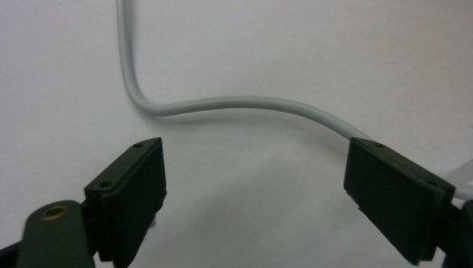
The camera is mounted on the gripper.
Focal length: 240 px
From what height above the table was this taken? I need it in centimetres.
13.5

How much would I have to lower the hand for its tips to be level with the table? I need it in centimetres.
2.8

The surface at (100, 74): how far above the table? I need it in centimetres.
0.0

